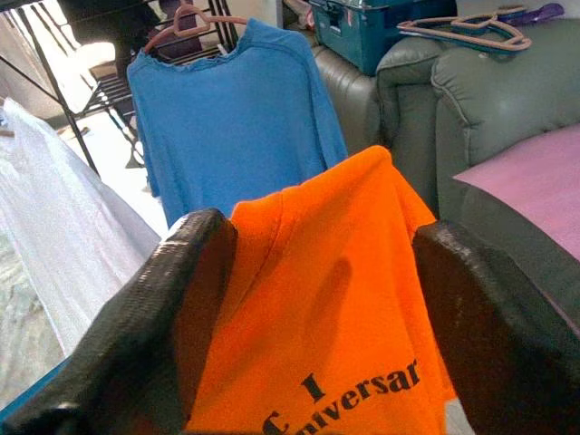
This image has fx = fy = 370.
Q1. For this image, determine the depth of the point at (x=317, y=254).
A1. 12.0 cm

Q2. What's the range from the camera to the point at (x=188, y=123)?
A2. 68.6 cm

Q3. If you measured straight from the point at (x=439, y=132) to the point at (x=203, y=259) with a ruler, what would you get?
A3. 88.8 cm

Q4. Measure how far the point at (x=12, y=131) and the point at (x=317, y=254) are from each other.
A4. 62.0 cm

Q5. hey which is further back, the point at (x=285, y=137) or the point at (x=203, y=259)
A5. the point at (x=285, y=137)

Q6. How much farther off is the point at (x=439, y=132) than the point at (x=12, y=131)?
A6. 31.0 cm

Q7. distance from the point at (x=333, y=347) to the point at (x=285, y=137)?
A7. 55.9 cm

Q8. distance from camera to the point at (x=333, y=347)?
A8. 13.4 cm

